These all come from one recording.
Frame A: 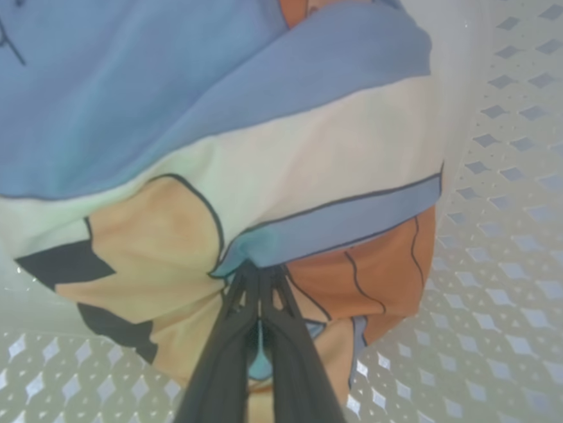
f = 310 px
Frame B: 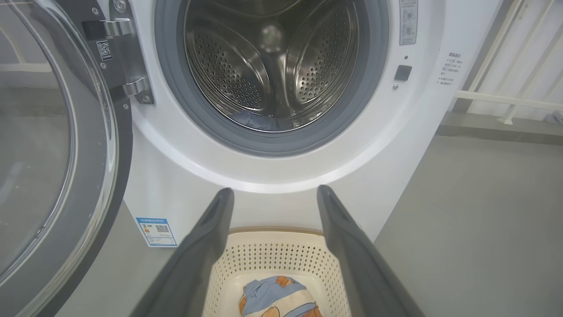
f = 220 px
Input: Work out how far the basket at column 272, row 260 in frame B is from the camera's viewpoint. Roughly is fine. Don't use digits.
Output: Fifty-two centimetres
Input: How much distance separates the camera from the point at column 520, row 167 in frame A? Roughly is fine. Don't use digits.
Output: Twenty-one centimetres
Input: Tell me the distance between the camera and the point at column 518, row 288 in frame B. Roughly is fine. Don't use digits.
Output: Fifty-four centimetres
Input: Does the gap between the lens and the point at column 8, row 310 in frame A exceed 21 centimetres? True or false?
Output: False
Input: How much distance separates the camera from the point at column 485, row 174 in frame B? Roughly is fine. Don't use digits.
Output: Ninety-seven centimetres
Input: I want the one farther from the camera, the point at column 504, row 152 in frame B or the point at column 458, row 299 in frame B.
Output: The point at column 504, row 152 in frame B
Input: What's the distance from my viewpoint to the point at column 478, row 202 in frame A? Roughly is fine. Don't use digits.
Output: Twenty-one centimetres
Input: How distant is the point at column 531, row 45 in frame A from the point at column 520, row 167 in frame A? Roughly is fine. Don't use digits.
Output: Seven centimetres
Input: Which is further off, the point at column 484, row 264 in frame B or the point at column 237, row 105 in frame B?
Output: The point at column 484, row 264 in frame B
